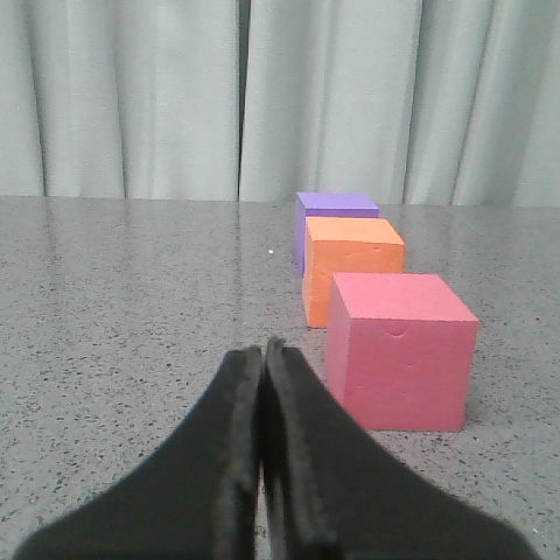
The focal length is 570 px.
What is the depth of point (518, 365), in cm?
34.8
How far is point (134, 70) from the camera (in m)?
0.699
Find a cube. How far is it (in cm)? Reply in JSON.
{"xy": [403, 333], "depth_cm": 26.3}
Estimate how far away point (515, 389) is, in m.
0.322
